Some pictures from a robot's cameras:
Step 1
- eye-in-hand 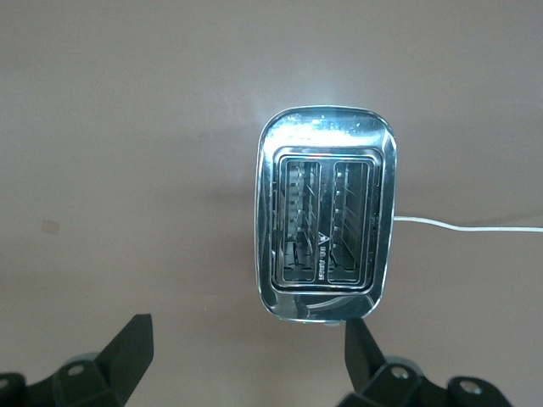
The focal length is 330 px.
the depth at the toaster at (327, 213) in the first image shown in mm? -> 366 mm
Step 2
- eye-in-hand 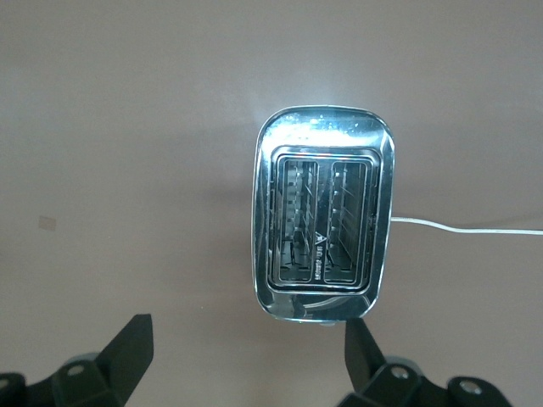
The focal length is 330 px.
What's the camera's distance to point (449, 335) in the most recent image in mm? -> 587 mm
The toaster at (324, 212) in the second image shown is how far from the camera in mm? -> 365 mm
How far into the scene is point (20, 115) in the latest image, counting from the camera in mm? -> 530 mm
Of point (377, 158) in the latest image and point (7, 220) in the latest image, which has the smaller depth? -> point (377, 158) in the latest image
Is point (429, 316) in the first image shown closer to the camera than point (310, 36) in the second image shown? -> no
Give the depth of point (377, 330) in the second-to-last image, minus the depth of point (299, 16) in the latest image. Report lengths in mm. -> 92 mm
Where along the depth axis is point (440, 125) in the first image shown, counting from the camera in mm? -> 522 mm
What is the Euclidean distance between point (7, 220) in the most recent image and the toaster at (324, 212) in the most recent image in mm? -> 552 mm
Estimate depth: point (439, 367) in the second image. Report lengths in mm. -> 600 mm
